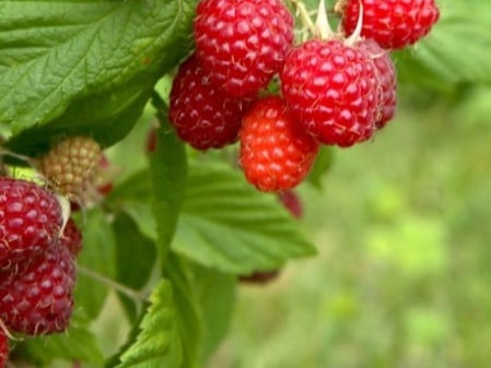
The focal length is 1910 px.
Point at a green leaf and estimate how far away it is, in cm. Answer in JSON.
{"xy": [222, 221], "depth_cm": 48.8}
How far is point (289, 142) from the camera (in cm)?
35.8
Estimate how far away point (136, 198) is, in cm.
48.1
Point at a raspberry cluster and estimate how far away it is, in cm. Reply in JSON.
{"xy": [294, 75], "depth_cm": 35.4}
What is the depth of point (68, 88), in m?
0.357
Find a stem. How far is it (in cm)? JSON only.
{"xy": [114, 284], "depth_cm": 44.5}
